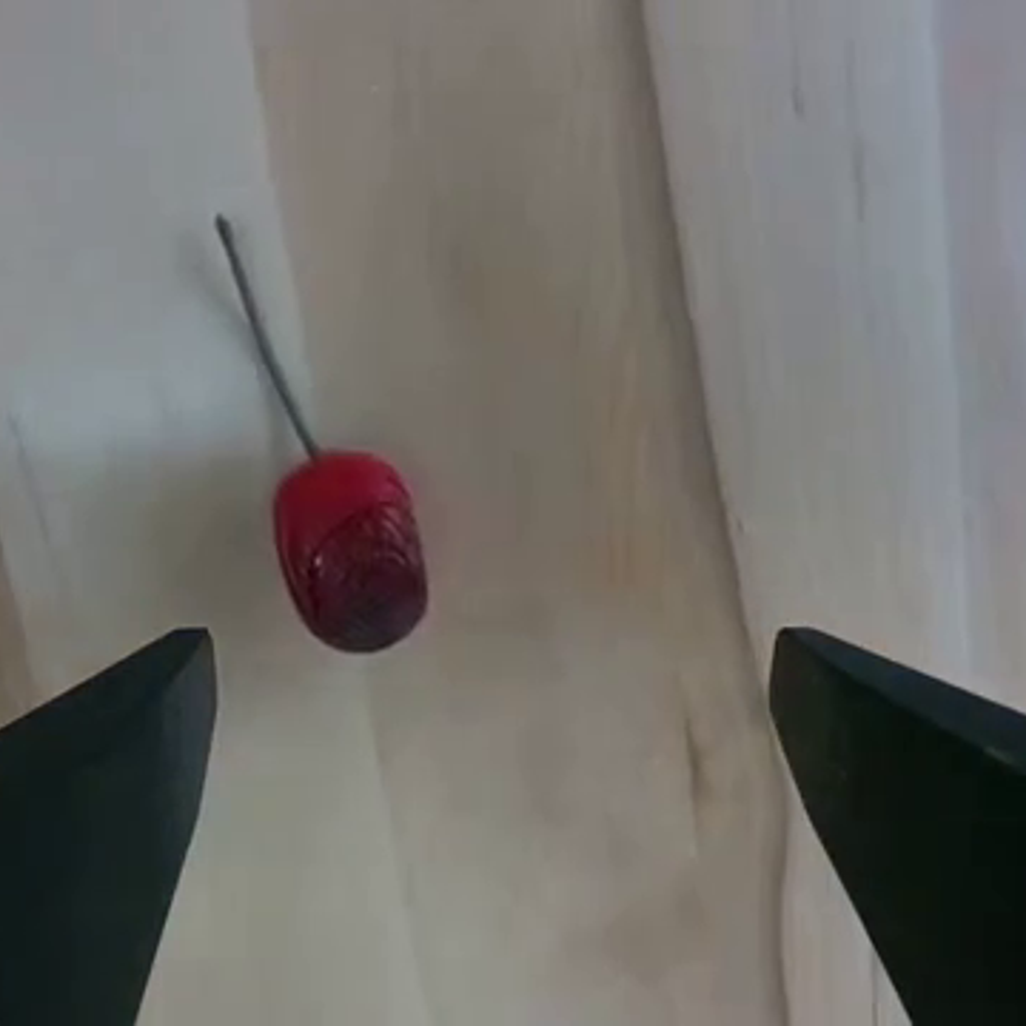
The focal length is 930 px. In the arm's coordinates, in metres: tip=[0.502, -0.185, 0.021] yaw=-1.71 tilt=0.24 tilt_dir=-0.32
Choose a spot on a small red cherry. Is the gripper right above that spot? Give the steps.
Small red cherry: at (354, 557)
Spot straight below the gripper: (503, 624)
Error right in the image ≈ -0.020 m
Error up in the image ≈ 0.013 m
Image right, in the arm's axes = (cos(yaw), sin(yaw)) = (cos(-1.71), sin(-1.71)) = (-0.139, -0.990)
Image up, in the arm's axes = (-sin(yaw), cos(yaw)) = (0.990, -0.139)
Move = error right × image right + error up × image up = -0.020 × (-0.139, -0.990) + 0.013 × (0.990, -0.139) = (0.016, 0.018) m
Target = tip + move = (0.502, -0.185) + (0.016, 0.018) = (0.518, -0.167) m
Distance to move = √(0.016² + 0.018²) = 0.024 m
Lined up (within 0.02 m)? 0.024 ≥ 0.02, so no
